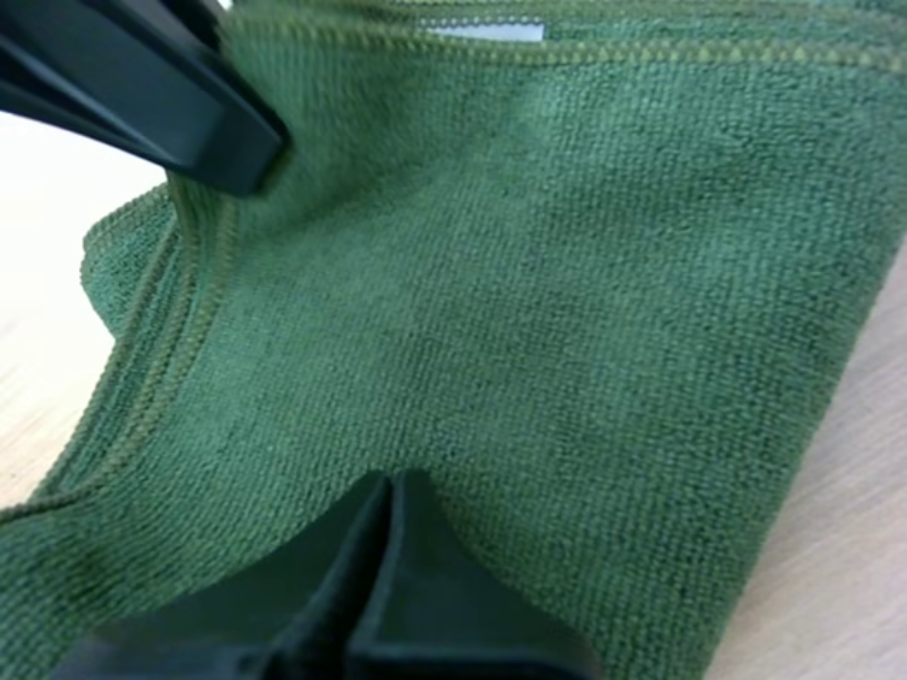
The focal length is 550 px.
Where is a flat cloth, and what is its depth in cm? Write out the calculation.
Position in the image: (567, 284)
Edge pixels: (116, 340), (855, 340)
Apparent span = 855 - 116 = 739 px
Actual span ≈ 17.0 cm
Depth = focal length * actual span / apparent span = 550 * 17.0 / 739 = 12.7 cm
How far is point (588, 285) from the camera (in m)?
0.116
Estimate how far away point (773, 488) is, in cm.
10.1
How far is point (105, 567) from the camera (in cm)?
11.9
